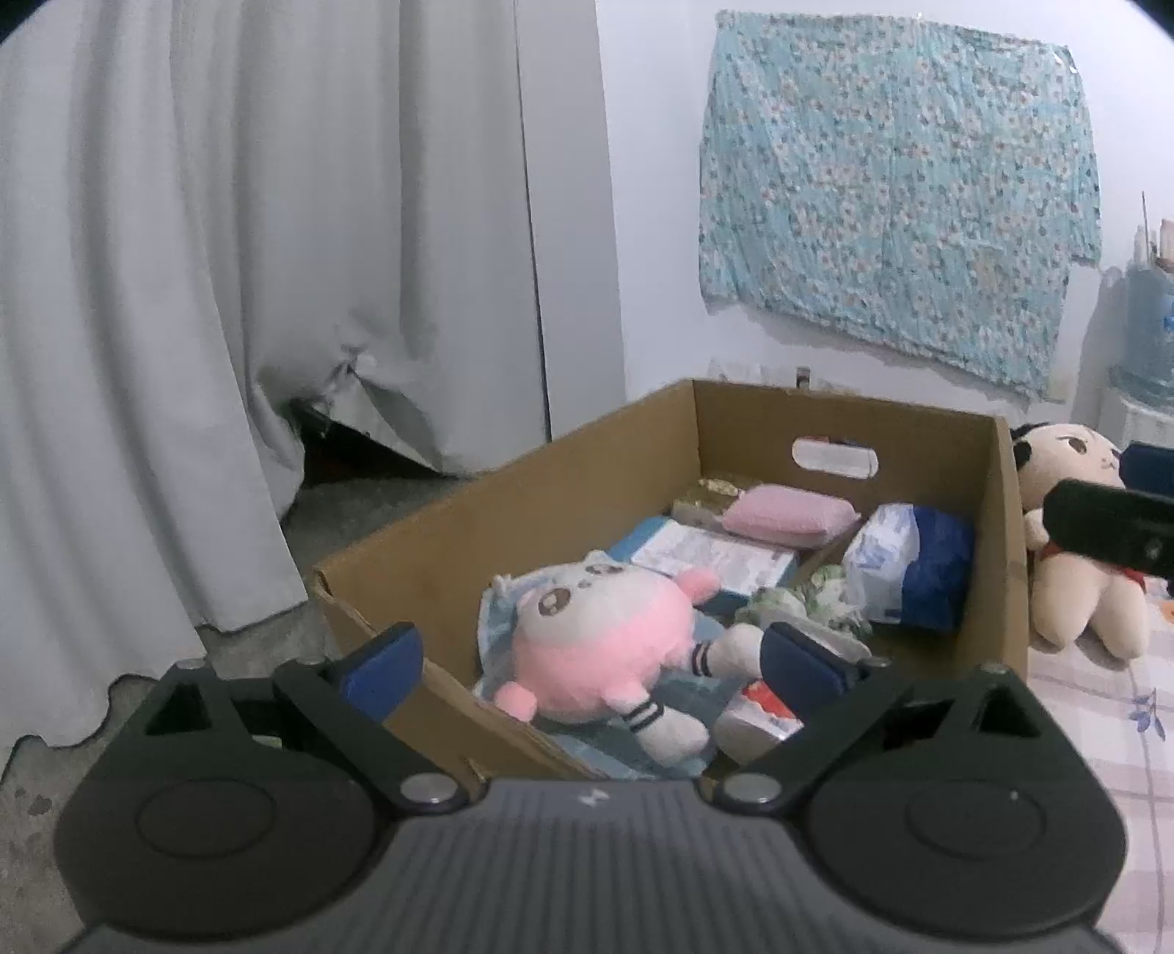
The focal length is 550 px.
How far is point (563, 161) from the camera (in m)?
1.36
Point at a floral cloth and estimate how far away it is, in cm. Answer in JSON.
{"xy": [899, 180], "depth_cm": 125.8}
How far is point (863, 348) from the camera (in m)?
1.57
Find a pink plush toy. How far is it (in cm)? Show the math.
Pixel: (596, 634)
Opposite edges: (517, 615), (720, 677)
Size in the image = sqrt((720 - 517)^2 + (677 - 615)^2) = 212 px
True size: about 9.6 cm
Distance from the camera = focal length * true size / size in the image = 550 * 9.6 / 212 = 24.9 cm
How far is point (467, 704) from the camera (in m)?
0.16
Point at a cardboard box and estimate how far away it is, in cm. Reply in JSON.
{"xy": [564, 501], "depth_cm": 34.9}
